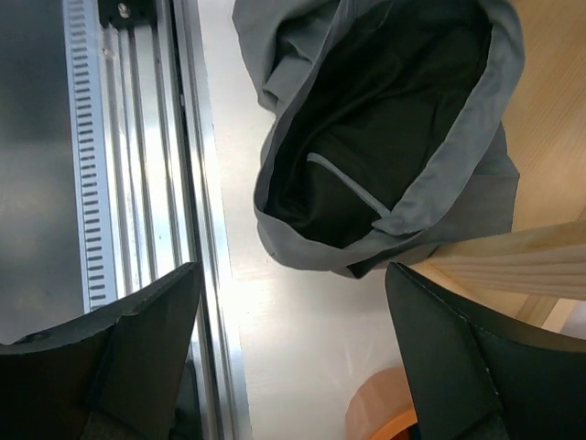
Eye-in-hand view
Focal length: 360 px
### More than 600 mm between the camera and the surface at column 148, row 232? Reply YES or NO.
NO

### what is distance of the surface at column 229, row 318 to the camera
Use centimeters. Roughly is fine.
40 cm or so.

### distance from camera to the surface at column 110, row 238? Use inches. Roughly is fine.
16 in, roughly.

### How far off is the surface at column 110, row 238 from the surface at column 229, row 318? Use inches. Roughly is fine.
Looks like 7 in.

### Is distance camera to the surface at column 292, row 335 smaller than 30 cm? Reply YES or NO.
NO

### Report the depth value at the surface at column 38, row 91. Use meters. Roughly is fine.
Close to 0.44 m.

